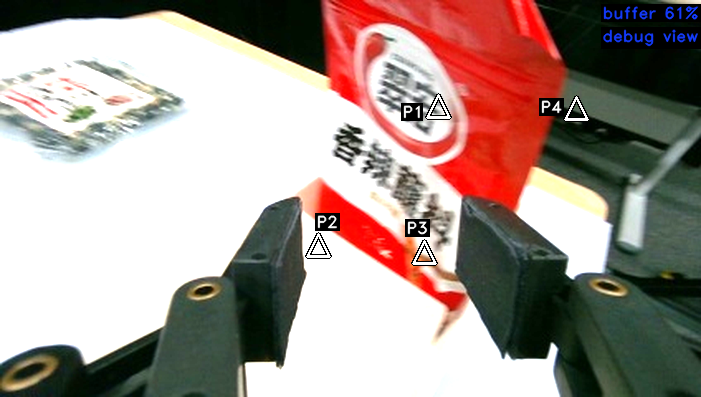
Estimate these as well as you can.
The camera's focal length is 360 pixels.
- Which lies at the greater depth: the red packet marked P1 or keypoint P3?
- keypoint P3
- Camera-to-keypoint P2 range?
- 24.4 cm
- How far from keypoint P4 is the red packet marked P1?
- 168.0 cm
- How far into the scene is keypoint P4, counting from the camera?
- 152.6 cm
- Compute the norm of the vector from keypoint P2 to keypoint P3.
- 7.5 cm
